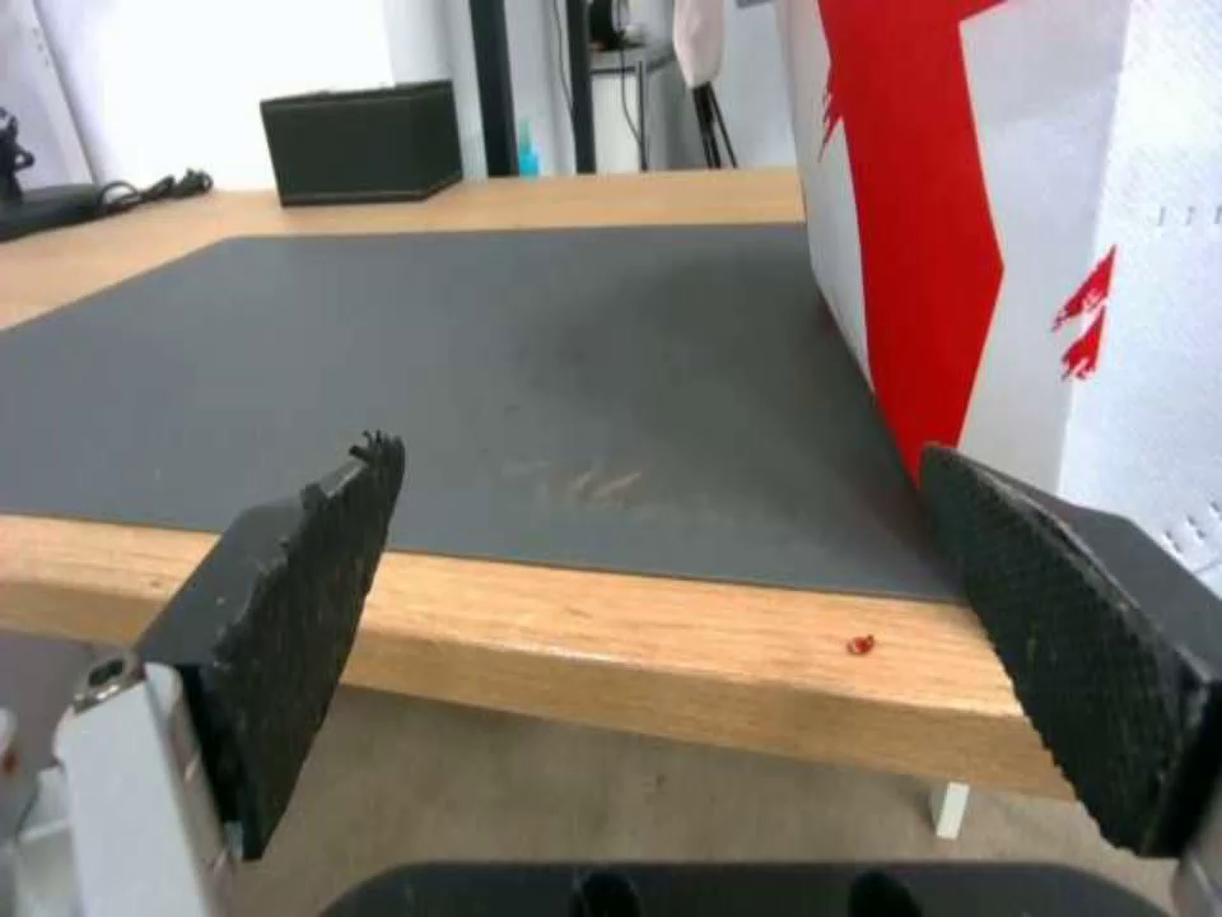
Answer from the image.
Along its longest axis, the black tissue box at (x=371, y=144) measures 22.8 centimeters.
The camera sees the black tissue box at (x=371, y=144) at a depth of 74.1 centimeters.
